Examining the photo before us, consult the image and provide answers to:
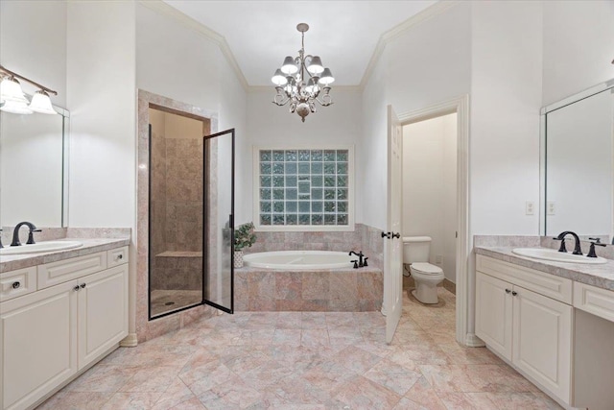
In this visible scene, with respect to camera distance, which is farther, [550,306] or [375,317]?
[375,317]

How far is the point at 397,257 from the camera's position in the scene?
8.89 ft

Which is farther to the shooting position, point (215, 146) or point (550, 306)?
point (215, 146)

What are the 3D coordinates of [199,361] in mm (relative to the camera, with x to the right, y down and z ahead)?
(-816, 1182, 2107)

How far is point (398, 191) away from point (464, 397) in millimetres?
1692

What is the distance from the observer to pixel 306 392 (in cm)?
176

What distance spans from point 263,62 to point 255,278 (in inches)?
105

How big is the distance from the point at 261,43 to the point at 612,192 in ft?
10.9

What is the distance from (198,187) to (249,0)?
2335 mm

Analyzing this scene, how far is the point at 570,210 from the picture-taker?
2127 millimetres

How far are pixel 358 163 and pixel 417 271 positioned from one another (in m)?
1.80

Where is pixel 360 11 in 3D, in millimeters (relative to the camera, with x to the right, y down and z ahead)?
(493, -1794, 2580)

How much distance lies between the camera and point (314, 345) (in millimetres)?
2359

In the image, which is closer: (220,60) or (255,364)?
(255,364)

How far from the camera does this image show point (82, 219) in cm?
238

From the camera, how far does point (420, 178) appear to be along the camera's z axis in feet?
13.5

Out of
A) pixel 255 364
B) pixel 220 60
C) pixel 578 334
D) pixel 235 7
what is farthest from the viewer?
pixel 220 60

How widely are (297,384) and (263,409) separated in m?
0.30

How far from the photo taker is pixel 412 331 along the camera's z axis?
8.62ft

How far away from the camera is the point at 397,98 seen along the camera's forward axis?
286 cm

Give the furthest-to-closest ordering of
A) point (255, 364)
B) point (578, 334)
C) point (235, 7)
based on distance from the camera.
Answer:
point (235, 7) → point (255, 364) → point (578, 334)

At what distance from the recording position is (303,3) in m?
2.48

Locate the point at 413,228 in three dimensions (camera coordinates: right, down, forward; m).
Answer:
(1.56, 0.34, 4.07)
